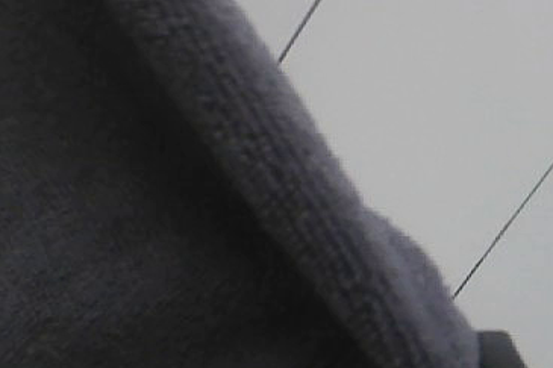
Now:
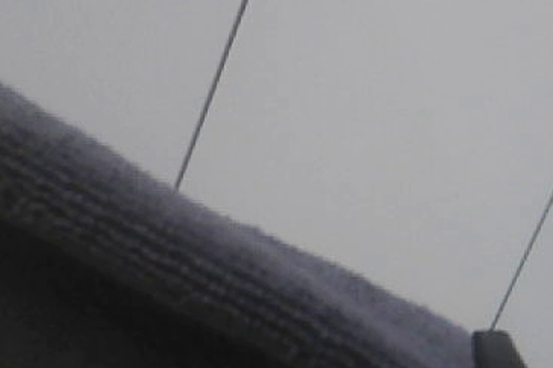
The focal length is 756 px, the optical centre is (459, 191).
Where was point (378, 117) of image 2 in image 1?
out of view
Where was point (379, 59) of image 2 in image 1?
out of view
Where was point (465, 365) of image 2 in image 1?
on the gripper
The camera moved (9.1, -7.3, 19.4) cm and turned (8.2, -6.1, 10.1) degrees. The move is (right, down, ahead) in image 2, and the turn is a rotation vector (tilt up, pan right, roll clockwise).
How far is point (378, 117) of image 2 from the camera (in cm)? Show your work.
Match in image 1: out of view, so can't triangulate
Depth by eye ≈ 43.2 cm
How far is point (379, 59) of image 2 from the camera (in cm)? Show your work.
Match in image 1: out of view, so can't triangulate
Depth by eye ≈ 42.2 cm
